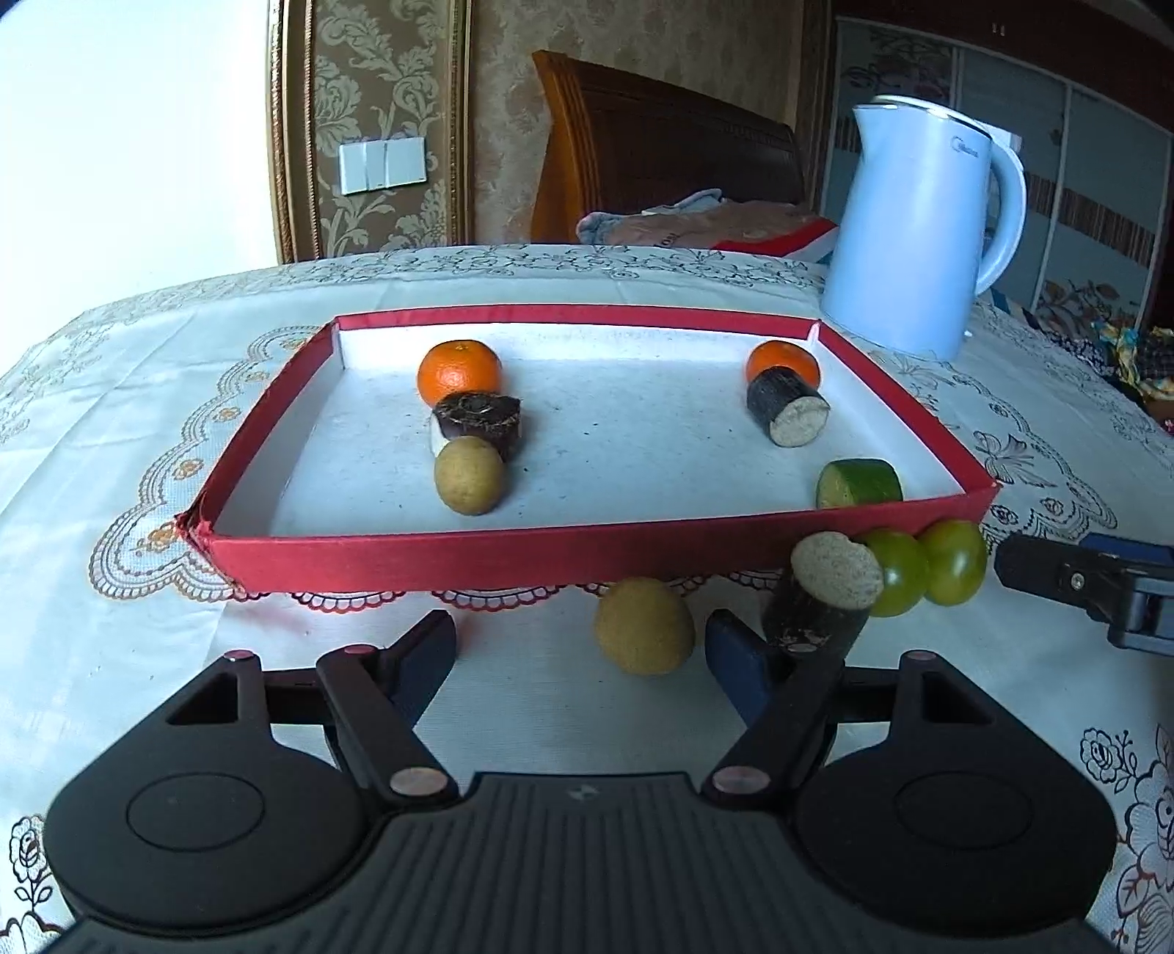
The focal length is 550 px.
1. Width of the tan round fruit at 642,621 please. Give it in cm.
2.8 cm.
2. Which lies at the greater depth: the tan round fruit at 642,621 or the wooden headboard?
The wooden headboard.
